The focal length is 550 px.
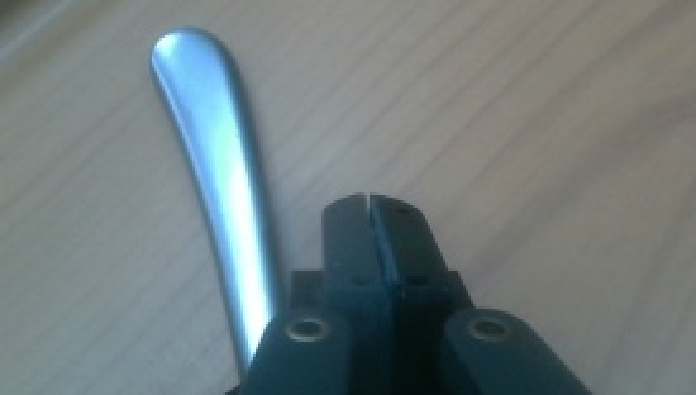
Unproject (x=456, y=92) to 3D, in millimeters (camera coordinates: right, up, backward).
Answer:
(25, 24, -130)

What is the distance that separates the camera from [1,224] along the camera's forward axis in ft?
0.360

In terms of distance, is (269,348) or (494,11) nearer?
(269,348)

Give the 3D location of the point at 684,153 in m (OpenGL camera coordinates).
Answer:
(0.077, 0.010, -0.131)

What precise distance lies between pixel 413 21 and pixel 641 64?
0.056 m

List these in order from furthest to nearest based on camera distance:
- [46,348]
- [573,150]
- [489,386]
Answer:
[573,150], [46,348], [489,386]

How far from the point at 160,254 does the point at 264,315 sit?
33mm

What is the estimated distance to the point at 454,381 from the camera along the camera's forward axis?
6.8 cm

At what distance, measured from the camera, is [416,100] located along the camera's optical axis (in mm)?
129

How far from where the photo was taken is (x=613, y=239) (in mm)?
122

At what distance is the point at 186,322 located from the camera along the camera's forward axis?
107mm

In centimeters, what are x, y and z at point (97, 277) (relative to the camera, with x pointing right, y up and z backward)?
(-5.1, -1.6, -10.9)

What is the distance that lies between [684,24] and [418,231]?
104 mm

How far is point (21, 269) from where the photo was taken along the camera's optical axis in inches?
4.23

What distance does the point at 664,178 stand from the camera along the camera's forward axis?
0.128 metres

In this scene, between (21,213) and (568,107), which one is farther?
(568,107)

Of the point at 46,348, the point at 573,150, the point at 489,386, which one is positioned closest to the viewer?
the point at 489,386

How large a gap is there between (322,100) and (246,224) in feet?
0.117

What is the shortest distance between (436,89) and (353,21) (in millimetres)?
26

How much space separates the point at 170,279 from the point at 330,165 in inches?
1.63

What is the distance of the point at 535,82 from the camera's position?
0.133m

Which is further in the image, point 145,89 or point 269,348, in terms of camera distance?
point 145,89

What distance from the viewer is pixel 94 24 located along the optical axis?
127 mm
